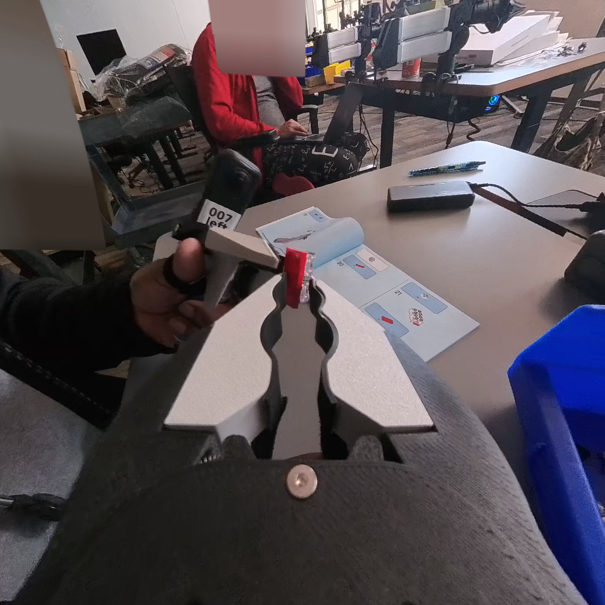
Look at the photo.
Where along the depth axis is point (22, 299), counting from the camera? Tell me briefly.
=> Roughly 0.271 m.
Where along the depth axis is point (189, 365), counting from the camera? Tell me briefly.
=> Roughly 0.080 m.
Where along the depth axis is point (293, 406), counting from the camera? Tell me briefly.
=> Roughly 0.247 m.
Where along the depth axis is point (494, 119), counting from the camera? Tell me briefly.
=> Roughly 3.097 m.
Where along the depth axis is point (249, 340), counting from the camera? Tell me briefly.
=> Roughly 0.090 m.
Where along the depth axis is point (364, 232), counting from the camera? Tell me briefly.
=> Roughly 0.425 m.
